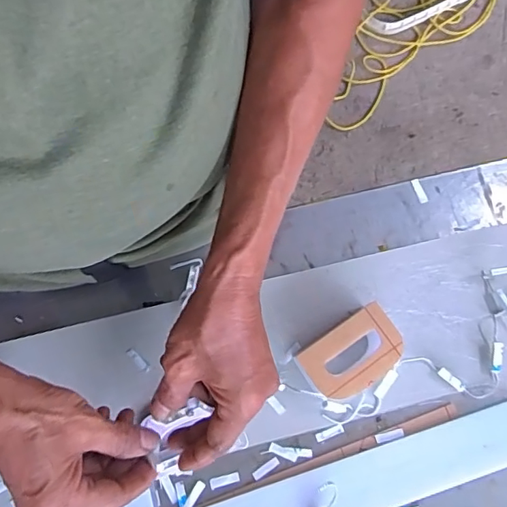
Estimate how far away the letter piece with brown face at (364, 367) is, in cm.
43.1
